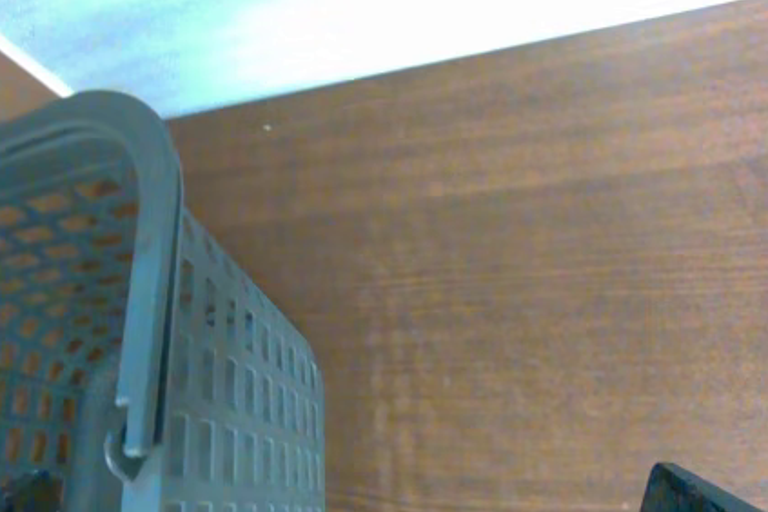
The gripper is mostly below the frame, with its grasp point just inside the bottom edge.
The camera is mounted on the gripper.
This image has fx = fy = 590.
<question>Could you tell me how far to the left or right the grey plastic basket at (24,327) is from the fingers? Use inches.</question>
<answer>left: 10.0</answer>
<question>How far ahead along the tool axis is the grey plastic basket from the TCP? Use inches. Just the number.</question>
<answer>12.6</answer>
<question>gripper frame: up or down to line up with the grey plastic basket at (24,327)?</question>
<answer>down</answer>
